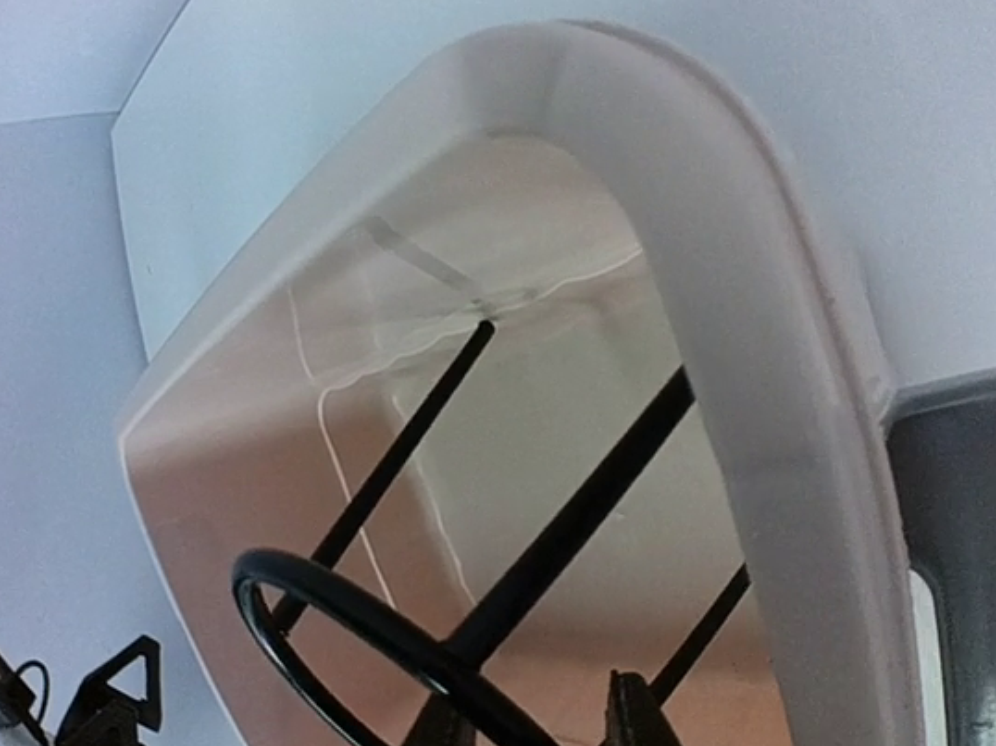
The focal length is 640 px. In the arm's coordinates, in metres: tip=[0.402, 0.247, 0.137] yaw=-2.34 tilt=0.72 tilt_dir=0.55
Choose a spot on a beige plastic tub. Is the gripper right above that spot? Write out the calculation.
Beige plastic tub: at (776, 493)
Spot straight below the gripper: (807, 444)
Gap right in the image ~ 0.034 m, after correcting for the viewing angle (in raw pixels, the point is left of the landing spot)
Gap up in the image ~ 0.052 m, after correcting for the viewing angle (in raw pixels, the point is below the landing spot)
Image right, in the arm's axes = (cos(yaw), sin(yaw)) = (cos(-2.34), sin(-2.34)) = (-0.696, -0.718)
Image up, in the arm's axes = (-sin(yaw), cos(yaw)) = (0.718, -0.696)
Move = gap right * image right + gap up * image up = 0.034 * (-0.696, -0.718) + 0.052 * (0.718, -0.696) = (0.014, -0.061) m
Goal = tip + move = (0.402, 0.247) + (0.014, -0.061) = (0.416, 0.186) m
Distance to move = sqrt(0.014**2 + (-0.061)**2) = 0.063 m
Lined up (within 0.02 m)? 0.063 >= 0.02, so no
